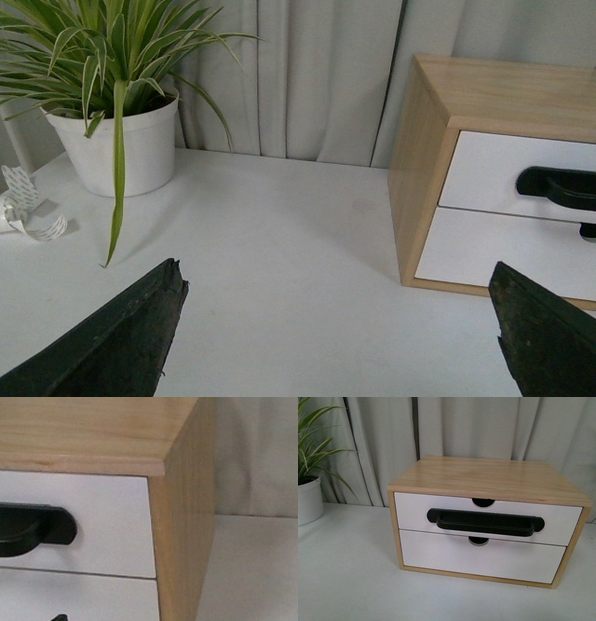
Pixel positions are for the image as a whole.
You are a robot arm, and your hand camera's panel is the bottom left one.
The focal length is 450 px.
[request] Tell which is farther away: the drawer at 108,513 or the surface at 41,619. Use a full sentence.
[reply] Of the drawer at 108,513 and the surface at 41,619, the camera is farther from the surface at 41,619.
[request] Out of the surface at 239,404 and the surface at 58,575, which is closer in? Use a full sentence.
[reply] Comparing the surface at 239,404 with the surface at 58,575, the nearer to the camera is the surface at 58,575.
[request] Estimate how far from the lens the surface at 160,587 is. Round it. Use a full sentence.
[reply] The surface at 160,587 sits 0.33m from the camera.
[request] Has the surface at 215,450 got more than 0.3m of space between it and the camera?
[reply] Yes.
